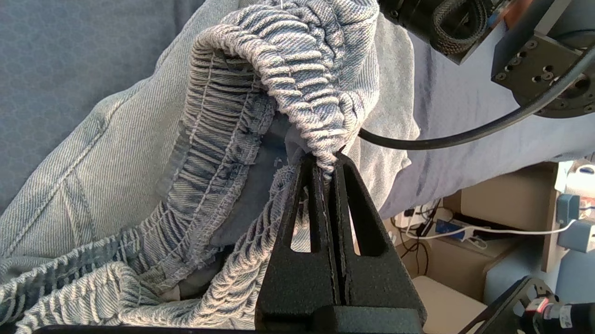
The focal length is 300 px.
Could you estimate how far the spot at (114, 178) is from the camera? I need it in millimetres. I'd say 196mm.
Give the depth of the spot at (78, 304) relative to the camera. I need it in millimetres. Depth: 164mm.
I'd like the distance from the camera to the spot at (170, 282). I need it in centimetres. About 20.3cm from the camera.
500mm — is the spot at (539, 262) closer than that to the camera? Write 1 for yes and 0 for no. 0
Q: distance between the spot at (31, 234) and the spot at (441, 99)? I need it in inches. Just about 17.8in.
